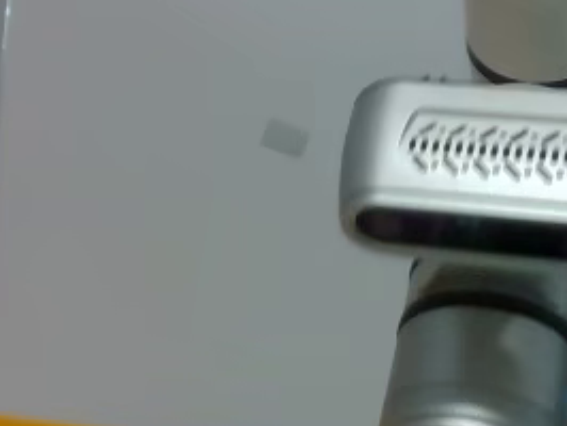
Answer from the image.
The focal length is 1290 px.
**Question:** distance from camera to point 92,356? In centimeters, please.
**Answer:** 91.8 centimeters

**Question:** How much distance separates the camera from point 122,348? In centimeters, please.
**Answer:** 91.7 centimeters

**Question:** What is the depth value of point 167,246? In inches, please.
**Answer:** 35.9 inches

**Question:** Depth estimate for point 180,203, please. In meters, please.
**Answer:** 0.911 meters

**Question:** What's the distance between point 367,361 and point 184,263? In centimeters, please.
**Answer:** 14.6 centimeters

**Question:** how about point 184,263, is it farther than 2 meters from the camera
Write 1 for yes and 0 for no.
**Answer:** 0

